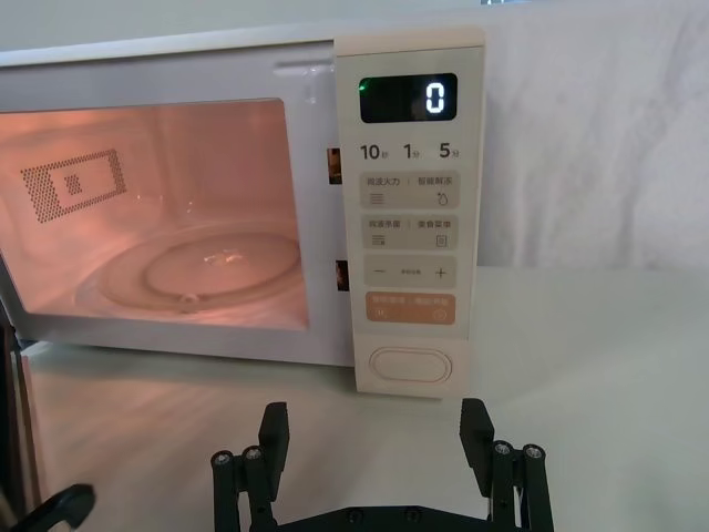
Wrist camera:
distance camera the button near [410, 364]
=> 30.7 centimeters
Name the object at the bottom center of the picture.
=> A black two-fingered gripper
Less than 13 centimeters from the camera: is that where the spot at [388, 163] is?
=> no
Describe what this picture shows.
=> A white microwave with its door open and its interior lit in a warm orange glow sits on a pale surface, with a black gripper in the foreground.
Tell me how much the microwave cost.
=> Can't tell the price from the photo
